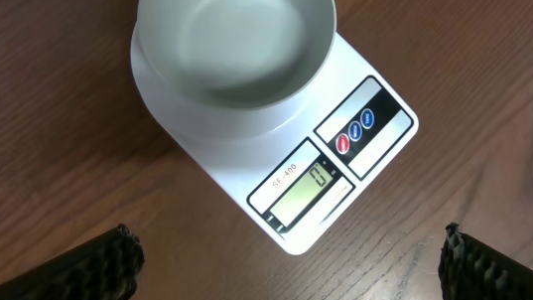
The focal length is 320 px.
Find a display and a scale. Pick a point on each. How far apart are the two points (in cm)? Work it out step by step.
Display: at (316, 179), depth ≈ 24.9 cm
Scale: at (303, 151), depth ≈ 24.9 cm
Difference in the image plane ≈ 2.4 cm
Depth difference = 24.9 - 24.9 = 0.0 cm
Total distance = √(difference in the image plane² + depth difference²) = √(2.4² + 0.0²) = 2.4 cm
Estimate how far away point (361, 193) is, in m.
0.268
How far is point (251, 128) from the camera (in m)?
0.236
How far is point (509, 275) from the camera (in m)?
0.071
